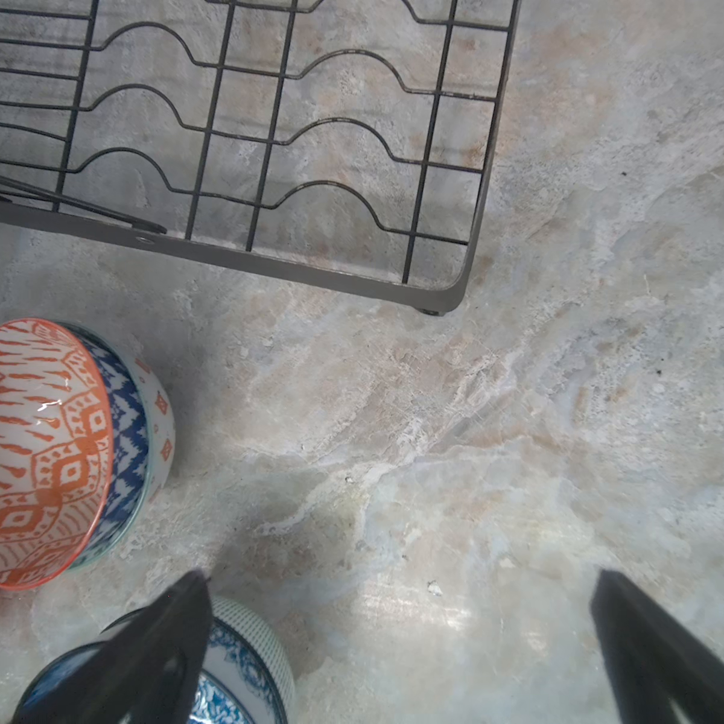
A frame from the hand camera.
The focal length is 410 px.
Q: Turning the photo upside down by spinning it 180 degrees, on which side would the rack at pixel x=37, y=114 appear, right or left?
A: right
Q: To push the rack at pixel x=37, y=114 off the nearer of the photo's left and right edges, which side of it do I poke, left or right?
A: right
